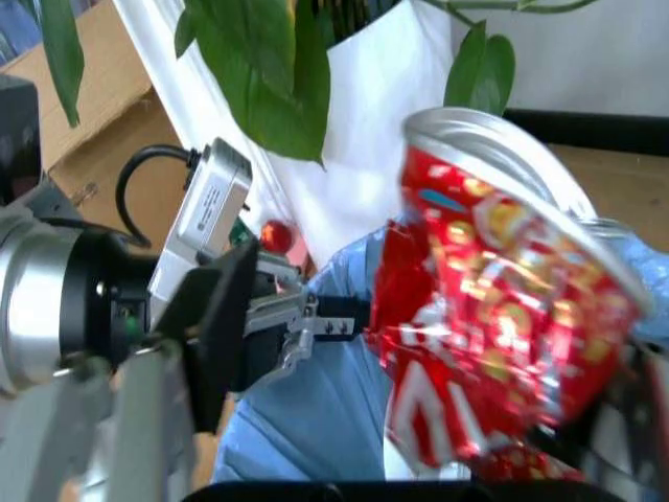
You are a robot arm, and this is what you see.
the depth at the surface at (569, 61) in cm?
~73.0 cm

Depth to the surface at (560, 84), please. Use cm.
~76.3 cm

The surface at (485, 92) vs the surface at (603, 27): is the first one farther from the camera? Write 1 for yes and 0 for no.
0

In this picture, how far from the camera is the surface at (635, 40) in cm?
~64.1 cm

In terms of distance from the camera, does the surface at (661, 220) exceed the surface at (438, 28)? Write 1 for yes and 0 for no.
1

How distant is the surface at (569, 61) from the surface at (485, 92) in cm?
~54.5 cm

